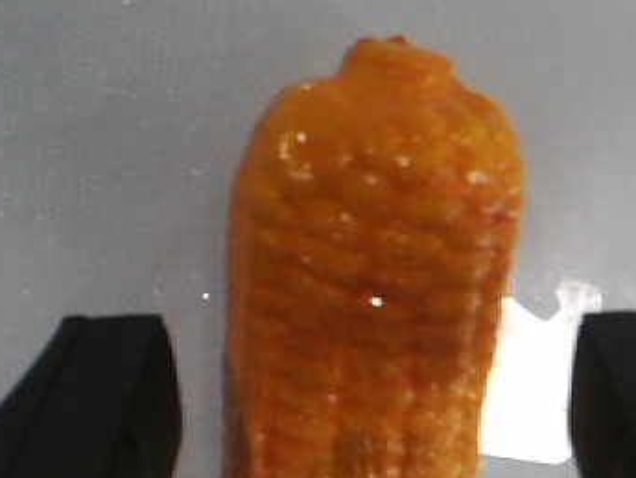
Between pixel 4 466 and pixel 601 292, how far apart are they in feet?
0.373

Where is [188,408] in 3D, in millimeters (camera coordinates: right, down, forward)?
(-24, 31, 175)

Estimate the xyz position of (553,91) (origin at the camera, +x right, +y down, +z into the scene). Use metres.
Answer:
(0.042, -0.026, 0.158)

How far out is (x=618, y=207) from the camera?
16.3 centimetres

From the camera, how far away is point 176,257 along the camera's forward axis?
168 mm

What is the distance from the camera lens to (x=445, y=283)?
124mm

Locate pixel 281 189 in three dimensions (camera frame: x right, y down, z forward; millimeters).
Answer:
(-5, -7, 124)

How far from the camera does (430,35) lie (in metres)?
0.157

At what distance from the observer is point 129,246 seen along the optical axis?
168 mm

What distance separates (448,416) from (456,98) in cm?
4.4

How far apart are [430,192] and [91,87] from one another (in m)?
0.071

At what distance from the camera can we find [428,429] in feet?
0.425

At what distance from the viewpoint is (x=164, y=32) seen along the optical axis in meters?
0.158

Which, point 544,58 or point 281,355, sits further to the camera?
point 544,58

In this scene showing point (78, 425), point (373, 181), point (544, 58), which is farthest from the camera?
point (544, 58)

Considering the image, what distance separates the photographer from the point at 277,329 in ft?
0.418

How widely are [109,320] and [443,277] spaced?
0.044m

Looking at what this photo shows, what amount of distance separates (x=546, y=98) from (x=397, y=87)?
0.045m

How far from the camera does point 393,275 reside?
0.404 feet

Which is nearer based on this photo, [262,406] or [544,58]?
[262,406]

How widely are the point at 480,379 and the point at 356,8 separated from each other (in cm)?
6.7

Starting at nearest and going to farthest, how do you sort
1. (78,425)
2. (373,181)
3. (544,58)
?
1. (78,425)
2. (373,181)
3. (544,58)

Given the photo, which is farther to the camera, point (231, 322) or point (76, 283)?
point (76, 283)
